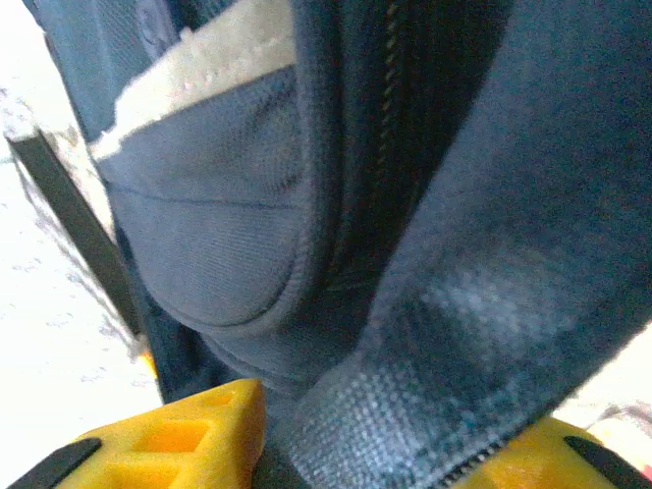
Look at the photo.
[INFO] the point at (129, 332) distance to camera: 54.1cm
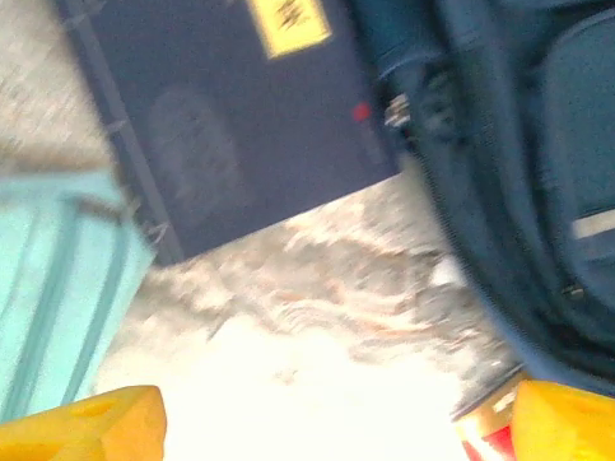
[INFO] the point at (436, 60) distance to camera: 23.9cm
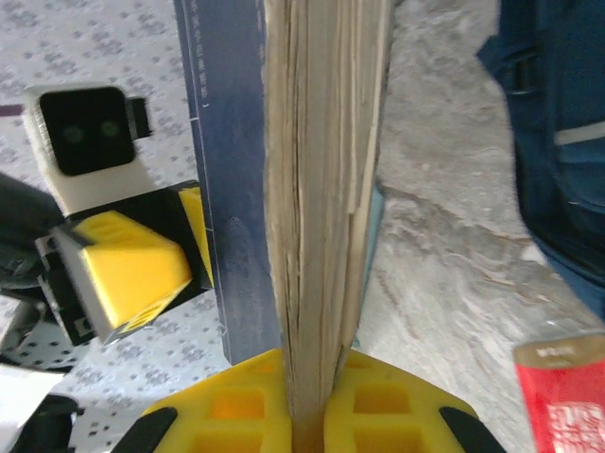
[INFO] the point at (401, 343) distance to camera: 44.3cm
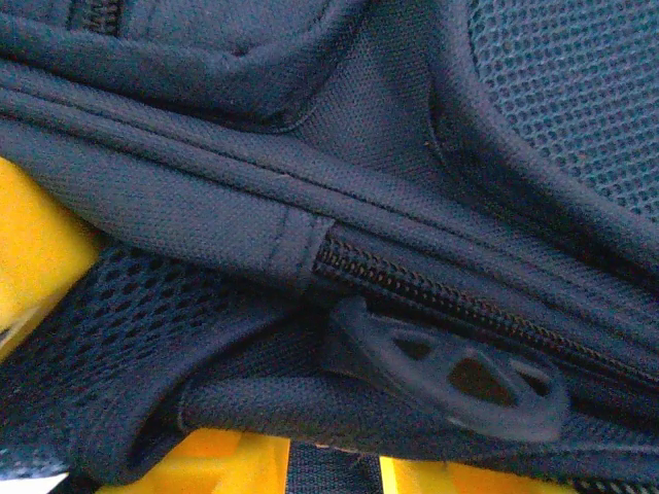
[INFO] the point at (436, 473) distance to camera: 5.7cm
